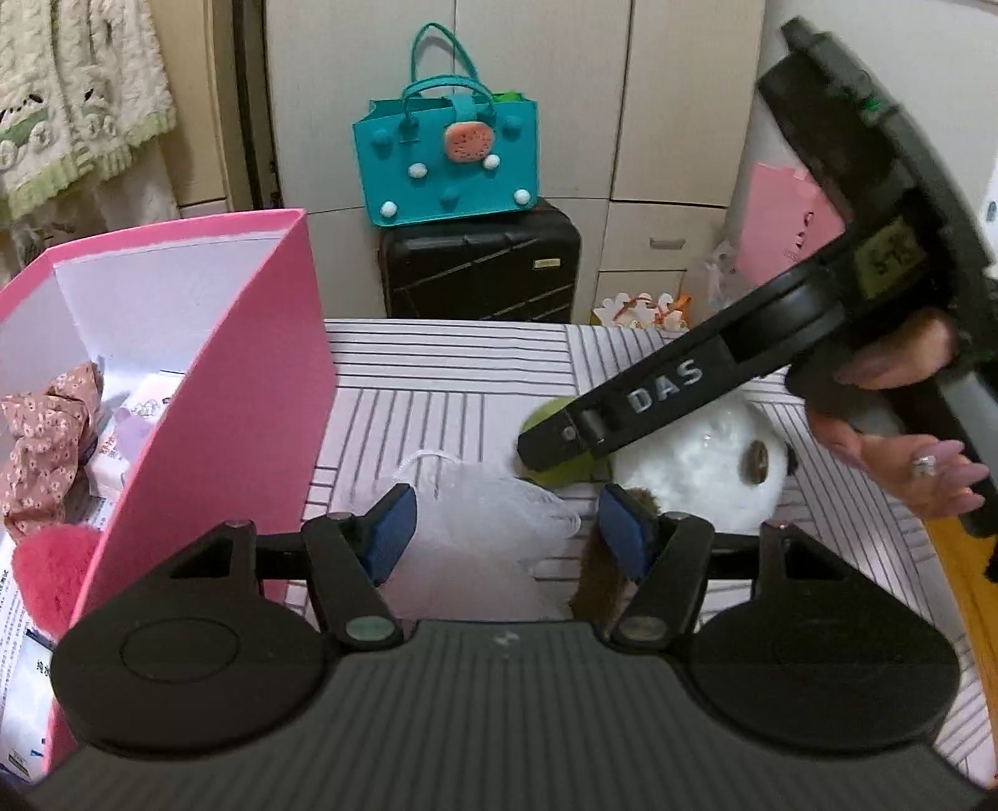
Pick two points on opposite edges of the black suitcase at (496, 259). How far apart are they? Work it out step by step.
True size ≈ 34.6 cm
Edge pixels: (378, 256), (579, 262)
Size in the image = sqrt((579 - 378)^2 + (262 - 256)^2) = 201 px
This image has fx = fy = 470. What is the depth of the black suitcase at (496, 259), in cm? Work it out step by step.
Depth = focal length * true size / size in the image = 470 * 34.6 / 201 = 80.9 cm
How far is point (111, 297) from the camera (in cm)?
20.3
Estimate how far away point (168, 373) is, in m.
0.232
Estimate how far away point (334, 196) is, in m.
0.818
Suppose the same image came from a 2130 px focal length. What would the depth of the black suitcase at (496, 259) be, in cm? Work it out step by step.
Depth = focal length * true size / size in the image = 2130 * 34.6 / 201 = 366.7 cm
